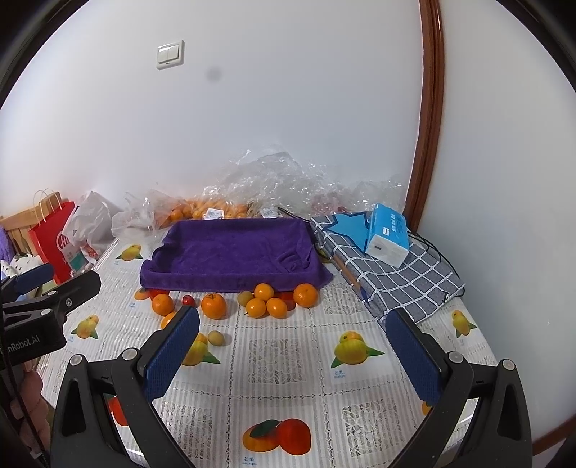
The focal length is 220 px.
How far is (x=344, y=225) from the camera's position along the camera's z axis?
0.523 metres

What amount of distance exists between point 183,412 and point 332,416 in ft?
0.637

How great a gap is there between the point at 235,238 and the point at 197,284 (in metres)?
0.181

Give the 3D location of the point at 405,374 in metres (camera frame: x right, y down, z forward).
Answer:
(0.169, 0.193, 0.256)

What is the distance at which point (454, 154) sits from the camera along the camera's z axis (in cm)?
48.5

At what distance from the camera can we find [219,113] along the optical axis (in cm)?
53.4

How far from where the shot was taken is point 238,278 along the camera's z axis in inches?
15.02

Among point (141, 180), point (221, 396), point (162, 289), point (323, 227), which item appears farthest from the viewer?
point (141, 180)

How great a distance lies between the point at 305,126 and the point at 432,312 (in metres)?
0.568

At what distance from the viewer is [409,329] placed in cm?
8.3

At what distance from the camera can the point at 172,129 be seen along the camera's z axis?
53.8 centimetres

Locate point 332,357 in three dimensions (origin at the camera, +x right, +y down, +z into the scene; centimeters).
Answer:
(5.8, 16.5, 29.3)

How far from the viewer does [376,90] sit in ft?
1.684

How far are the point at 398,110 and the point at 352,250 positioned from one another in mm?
491

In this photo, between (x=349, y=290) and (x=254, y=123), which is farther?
(x=254, y=123)

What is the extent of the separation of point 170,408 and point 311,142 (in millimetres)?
691

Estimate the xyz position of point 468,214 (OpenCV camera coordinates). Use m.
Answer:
(0.490, -0.085, 0.471)

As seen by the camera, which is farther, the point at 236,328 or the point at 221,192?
the point at 221,192

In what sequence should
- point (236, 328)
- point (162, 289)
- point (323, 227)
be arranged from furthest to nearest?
1. point (323, 227)
2. point (162, 289)
3. point (236, 328)

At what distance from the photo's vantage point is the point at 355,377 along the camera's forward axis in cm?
26.2

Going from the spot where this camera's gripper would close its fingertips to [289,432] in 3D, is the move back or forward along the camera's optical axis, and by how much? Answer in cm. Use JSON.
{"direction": "forward", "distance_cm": 6.8}

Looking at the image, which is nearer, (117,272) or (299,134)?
(117,272)

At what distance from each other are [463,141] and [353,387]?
0.659 metres

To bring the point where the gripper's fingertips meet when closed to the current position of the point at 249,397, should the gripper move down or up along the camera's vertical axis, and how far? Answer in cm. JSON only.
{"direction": "down", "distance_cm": 16.3}

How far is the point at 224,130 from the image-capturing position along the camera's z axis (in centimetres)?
56.4

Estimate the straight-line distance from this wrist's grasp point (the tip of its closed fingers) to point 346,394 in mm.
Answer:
211

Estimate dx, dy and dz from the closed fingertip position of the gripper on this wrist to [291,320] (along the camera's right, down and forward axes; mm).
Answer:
(-3, 89, 222)
